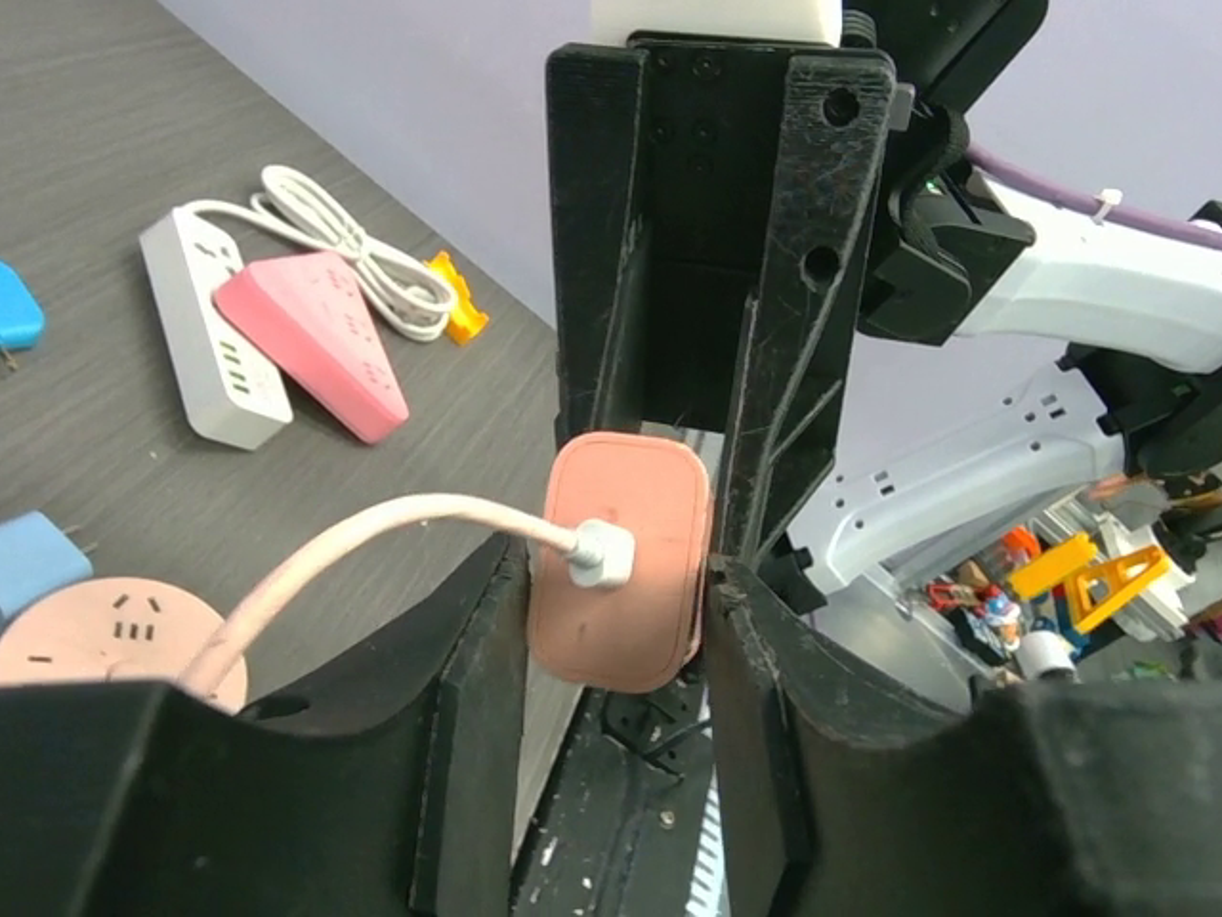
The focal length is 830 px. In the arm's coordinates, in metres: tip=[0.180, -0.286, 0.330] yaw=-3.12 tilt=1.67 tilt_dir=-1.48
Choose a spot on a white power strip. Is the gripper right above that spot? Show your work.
White power strip: pixel (230, 383)
Going straight down, the gripper lands: below the image
Offset right in the image ≈ -0.085 m
Offset up in the image ≈ 0.274 m
Image right, in the arm's axes = (cos(yaw), sin(yaw)) = (cos(-3.12), sin(-3.12)) = (-1.000, -0.022)
Image up, in the arm's axes = (-sin(yaw), cos(yaw)) = (0.022, -1.000)
Move = offset right × image right + offset up × image up = -0.085 × (-1.000, -0.022) + 0.274 × (0.022, -1.000) = (0.091, -0.272) m
Goal = tip + move = (0.180, -0.286) + (0.091, -0.272) = (0.271, -0.558) m
Length of the move = √(0.091² + (-0.272)²) = 0.287 m
Lined up (within 0.02 m)? 0.287 ≥ 0.02, so no
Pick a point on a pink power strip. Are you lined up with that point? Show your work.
Pink power strip: pixel (291, 304)
Going straight down, the gripper lands: below the image
Offset right in the image ≈ -0.076 m
Offset up in the image ≈ 0.344 m
Image right, in the arm's axes = (cos(yaw), sin(yaw)) = (cos(-3.12), sin(-3.12)) = (-1.000, -0.022)
Image up, in the arm's axes = (-sin(yaw), cos(yaw)) = (0.022, -1.000)
Move = offset right × image right + offset up × image up = -0.076 × (-1.000, -0.022) + 0.344 × (0.022, -1.000) = (0.084, -0.342) m
Goal = tip + move = (0.180, -0.286) + (0.084, -0.342) = (0.264, -0.628) m
Length of the move = √(0.084² + (-0.342)²) = 0.352 m
Lined up (within 0.02 m)? 0.352 ≥ 0.02, so no
